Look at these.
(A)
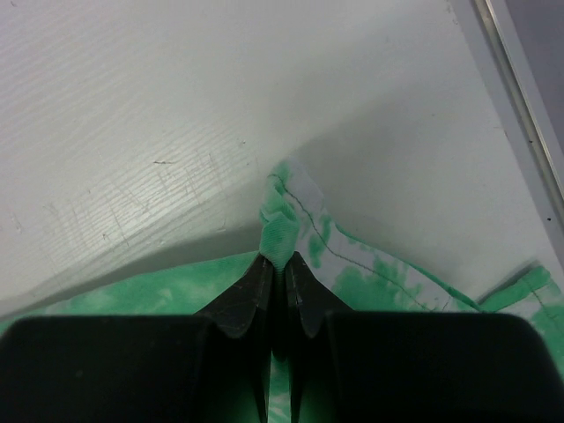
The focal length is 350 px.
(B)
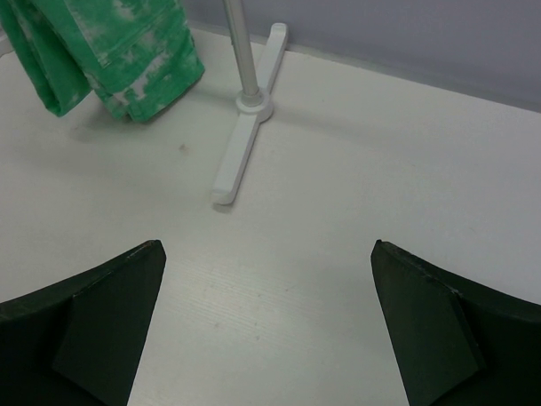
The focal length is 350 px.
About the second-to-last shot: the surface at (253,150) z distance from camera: 18.8 cm
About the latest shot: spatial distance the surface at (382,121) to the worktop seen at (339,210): 17.5 cm
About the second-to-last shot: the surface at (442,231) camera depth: 20.3 cm
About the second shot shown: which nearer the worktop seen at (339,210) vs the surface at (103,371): the surface at (103,371)
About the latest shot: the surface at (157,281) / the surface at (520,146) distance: 58.2 cm
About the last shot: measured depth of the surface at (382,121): 55.7 cm
